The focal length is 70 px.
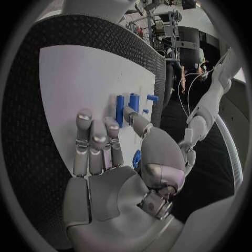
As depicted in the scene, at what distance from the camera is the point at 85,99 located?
9.7cm

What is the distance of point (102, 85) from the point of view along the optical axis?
4.44 inches

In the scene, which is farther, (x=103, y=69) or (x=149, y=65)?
(x=149, y=65)

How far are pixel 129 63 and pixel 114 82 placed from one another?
0.064 metres

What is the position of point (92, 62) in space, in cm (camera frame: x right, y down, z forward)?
(-4.9, -7.9, 8.7)

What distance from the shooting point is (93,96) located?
10.6 centimetres

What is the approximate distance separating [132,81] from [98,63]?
101 millimetres

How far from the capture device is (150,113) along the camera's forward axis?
1.161 ft

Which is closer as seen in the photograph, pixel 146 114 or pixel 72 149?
pixel 72 149

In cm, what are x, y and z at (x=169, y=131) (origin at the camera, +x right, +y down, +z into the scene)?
(104.2, 10.8, 143.9)

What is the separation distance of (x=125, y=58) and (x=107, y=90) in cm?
7.7

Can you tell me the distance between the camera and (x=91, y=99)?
106 mm

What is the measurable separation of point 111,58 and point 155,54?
29.6cm

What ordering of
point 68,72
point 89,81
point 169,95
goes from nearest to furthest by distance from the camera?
point 68,72 → point 89,81 → point 169,95

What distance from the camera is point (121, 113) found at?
0.143m

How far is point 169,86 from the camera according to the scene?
1.138 metres

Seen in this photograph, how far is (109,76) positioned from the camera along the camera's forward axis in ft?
0.387

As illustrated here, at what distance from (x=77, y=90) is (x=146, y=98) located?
0.799ft

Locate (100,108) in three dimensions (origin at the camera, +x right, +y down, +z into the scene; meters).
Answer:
(-0.042, -0.025, 0.124)

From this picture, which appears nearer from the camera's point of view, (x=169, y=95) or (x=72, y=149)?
(x=72, y=149)

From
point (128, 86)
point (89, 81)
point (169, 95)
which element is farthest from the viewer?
point (169, 95)

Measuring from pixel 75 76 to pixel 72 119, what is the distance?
0.049 m

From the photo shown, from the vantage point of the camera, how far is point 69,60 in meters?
0.062
